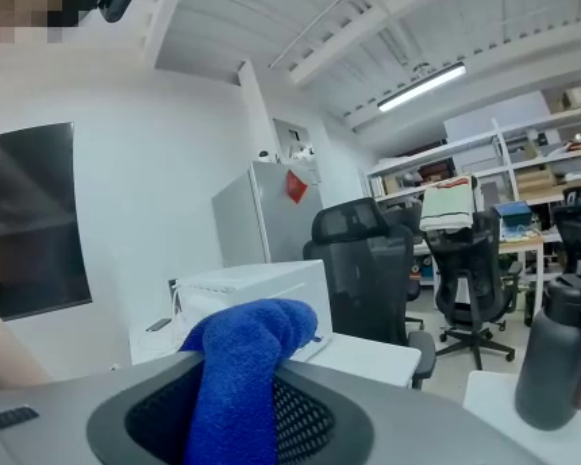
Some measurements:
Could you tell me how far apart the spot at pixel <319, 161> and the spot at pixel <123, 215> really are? Approx. 1.74 m.
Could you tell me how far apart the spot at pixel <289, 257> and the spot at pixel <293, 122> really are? Approx. 1.40 m.
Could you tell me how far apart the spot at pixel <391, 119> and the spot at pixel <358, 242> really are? Approx. 3.11 m.
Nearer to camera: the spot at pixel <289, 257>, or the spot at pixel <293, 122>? The spot at pixel <289, 257>.
